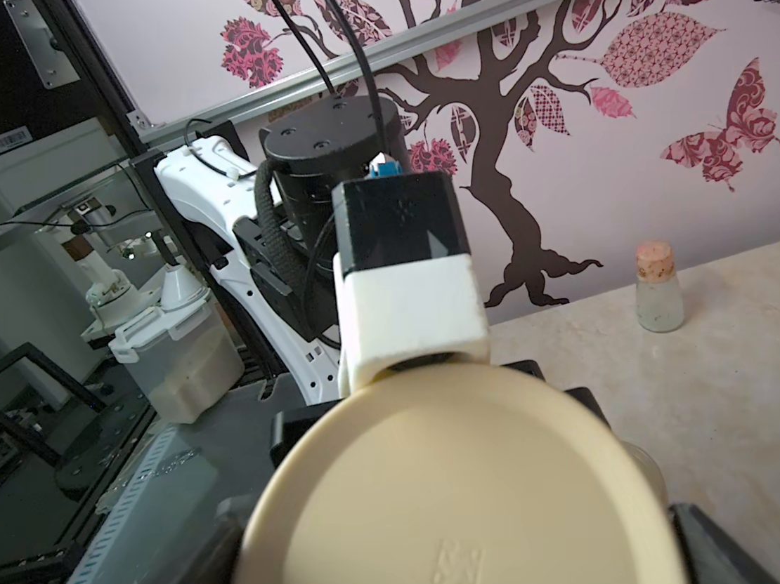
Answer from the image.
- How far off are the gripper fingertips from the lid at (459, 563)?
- 12mm
